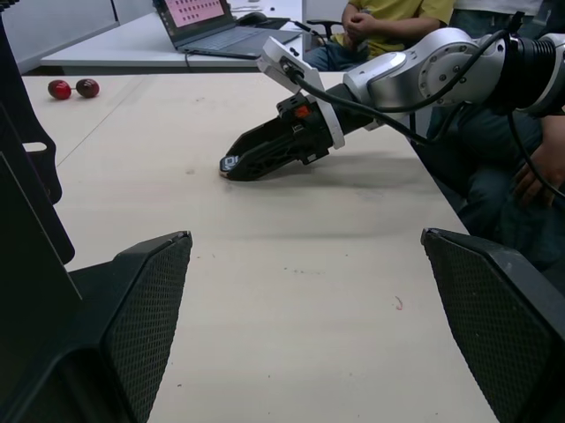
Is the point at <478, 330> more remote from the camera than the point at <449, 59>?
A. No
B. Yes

A

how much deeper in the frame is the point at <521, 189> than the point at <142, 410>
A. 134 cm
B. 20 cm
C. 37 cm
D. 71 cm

D

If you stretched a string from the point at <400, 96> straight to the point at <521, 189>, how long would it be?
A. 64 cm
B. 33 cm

A

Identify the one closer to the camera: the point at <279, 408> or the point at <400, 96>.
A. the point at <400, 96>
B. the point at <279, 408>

B

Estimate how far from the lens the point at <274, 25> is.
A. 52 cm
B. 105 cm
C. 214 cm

B

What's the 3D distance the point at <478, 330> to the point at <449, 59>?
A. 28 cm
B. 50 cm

A

